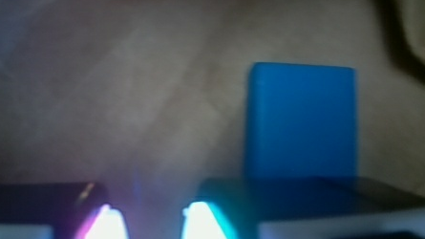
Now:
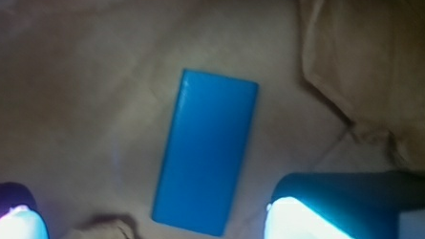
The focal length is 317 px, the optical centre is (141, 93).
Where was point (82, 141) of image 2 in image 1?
[127, 180]
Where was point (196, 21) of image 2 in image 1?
[251, 10]
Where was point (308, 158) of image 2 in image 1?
[424, 160]
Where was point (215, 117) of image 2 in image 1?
[308, 119]
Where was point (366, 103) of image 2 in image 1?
out of view
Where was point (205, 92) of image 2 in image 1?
[289, 88]
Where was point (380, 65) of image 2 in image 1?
out of view
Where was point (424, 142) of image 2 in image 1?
out of view
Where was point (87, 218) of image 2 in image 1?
out of view
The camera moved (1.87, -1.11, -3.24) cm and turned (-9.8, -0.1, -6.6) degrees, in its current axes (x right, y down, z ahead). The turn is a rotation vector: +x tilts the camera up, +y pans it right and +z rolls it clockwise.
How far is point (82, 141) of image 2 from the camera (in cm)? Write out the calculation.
In image 1: (127, 180)
Lens distortion: small
Without the rotation = (127, 180) rotated by (9.8, 0.1, 6.6) degrees = (121, 122)
Shift in x = 121 - 82 = 39 px
Pixels from centre = 121 - 141 = -20 px
Depth = (focal length * move right - pixels from centre * move ahead) / shift = (317 * 1.87 - (-20) * (-3.24)) / 39 = (592.79 - 64.8) / 39 = 527.99 / 39 = 13.5 cm
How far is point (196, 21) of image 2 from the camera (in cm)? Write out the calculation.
In image 1: (251, 10)
Lens distortion: small
Without the rotation = (251, 10) rotated by (9.8, 0.1, 6.6) degrees = (271, -37)
Shift in x = 271 - 196 = 75 px
Pixels from centre = 271 - 141 = 130 px
Depth = (focal length * move right - pixels from centre * move ahead) / shift = (317 * 1.87 - 130 * (-3.24)) / 75 = (592.79 - (-421.2)) / 75 = 1013.99 / 75 = 13.5 cm
